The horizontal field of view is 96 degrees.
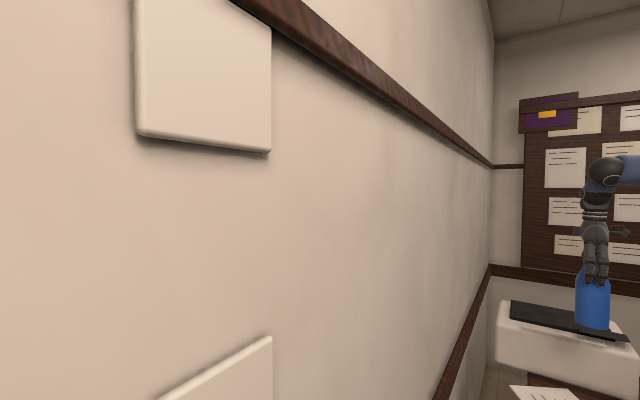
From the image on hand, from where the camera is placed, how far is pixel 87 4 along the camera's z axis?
16.5 centimetres

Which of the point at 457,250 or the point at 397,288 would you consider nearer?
the point at 397,288

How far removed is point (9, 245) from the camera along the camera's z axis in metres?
0.14

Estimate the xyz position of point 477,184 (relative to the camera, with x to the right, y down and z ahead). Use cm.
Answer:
(91.7, -9.0, 167.4)

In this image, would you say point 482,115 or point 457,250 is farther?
point 482,115

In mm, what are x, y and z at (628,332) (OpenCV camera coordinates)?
(2092, 899, 1950)

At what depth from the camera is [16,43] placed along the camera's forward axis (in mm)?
143

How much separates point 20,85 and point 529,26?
287.9 centimetres

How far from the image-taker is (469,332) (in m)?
1.37

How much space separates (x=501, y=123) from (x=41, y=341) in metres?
2.79

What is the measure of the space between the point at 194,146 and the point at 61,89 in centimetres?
8.1

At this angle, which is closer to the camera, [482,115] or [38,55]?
[38,55]

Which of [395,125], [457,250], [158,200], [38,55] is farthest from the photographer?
[457,250]

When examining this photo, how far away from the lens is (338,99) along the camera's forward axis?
39.2 centimetres

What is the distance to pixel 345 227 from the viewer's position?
417mm

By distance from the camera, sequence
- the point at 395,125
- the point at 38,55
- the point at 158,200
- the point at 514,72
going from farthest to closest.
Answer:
the point at 514,72 → the point at 395,125 → the point at 158,200 → the point at 38,55

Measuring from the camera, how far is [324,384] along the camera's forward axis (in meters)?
0.38

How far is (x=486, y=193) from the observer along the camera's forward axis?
2.13 metres

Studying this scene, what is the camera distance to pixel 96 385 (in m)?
0.17

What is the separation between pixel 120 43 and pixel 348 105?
29.1 centimetres

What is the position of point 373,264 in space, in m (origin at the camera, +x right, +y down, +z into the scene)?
(0.093, 0.112, 0.501)

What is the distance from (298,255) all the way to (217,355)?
12.6 cm

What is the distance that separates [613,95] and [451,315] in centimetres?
197.1
